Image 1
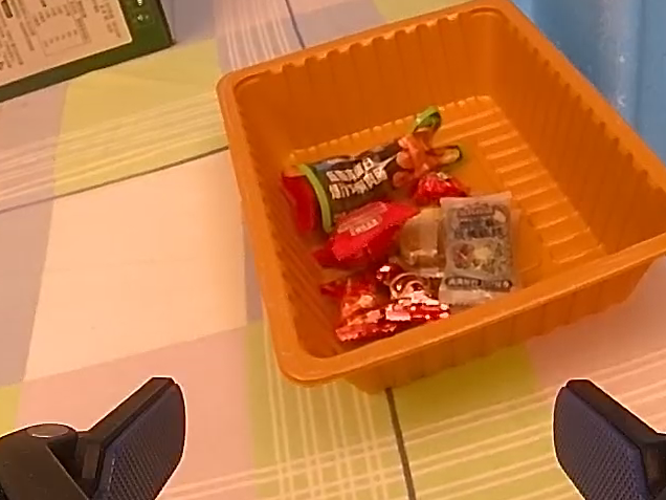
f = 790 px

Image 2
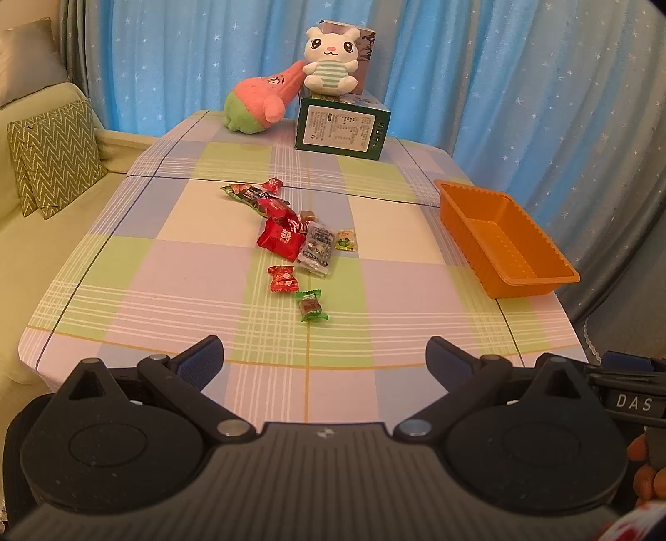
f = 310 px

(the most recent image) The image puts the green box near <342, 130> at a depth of 26.1 inches.
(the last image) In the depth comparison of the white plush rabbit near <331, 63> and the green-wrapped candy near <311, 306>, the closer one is the green-wrapped candy.
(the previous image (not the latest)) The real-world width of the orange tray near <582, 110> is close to 8.7 inches.
